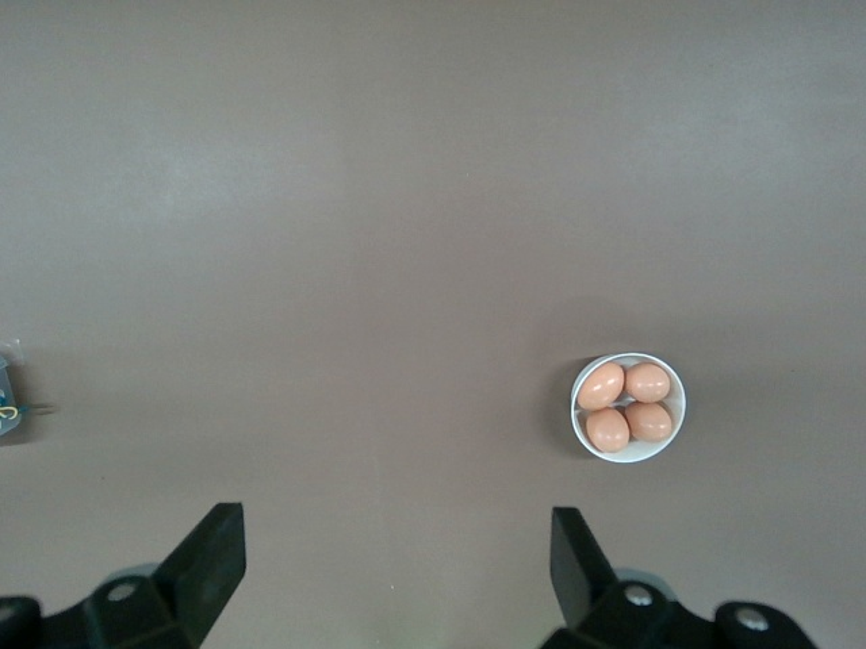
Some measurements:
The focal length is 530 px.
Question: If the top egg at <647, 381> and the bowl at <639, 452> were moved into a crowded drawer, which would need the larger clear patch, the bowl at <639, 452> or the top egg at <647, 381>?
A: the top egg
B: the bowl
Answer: B

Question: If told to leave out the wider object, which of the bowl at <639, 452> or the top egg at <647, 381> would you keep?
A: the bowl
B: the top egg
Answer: B

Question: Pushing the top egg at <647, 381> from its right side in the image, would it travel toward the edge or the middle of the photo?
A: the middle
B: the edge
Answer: A

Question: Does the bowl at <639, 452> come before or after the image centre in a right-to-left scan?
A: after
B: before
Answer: B

